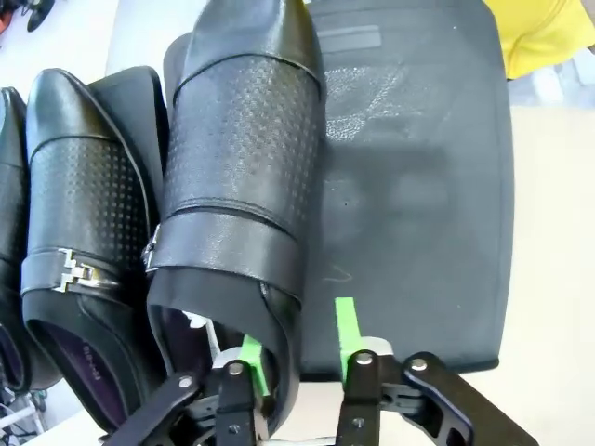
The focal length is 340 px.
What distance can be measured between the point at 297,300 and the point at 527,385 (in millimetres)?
280

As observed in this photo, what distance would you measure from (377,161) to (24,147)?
0.28 metres

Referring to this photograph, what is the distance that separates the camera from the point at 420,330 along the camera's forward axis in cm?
21.1

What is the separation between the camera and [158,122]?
0.20 meters

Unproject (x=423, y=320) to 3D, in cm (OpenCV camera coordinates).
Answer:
(8.3, 6.1, 20.9)

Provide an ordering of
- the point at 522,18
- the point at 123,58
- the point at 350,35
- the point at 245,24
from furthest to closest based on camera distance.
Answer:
the point at 123,58 → the point at 522,18 → the point at 350,35 → the point at 245,24

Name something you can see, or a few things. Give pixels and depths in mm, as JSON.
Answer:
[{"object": "stand", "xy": [418, 186], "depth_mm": 188}]

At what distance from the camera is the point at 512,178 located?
176 mm

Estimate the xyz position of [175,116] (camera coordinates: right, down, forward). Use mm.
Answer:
(-66, -60, 167)

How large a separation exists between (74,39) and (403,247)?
2.30 m

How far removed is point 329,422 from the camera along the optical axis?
29.5 centimetres

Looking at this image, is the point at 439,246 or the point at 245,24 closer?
the point at 245,24

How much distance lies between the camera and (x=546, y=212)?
0.25 metres

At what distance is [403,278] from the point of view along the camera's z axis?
20.4 centimetres

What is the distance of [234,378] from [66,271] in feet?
0.40

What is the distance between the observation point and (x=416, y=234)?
196mm

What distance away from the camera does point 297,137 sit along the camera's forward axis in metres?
0.15
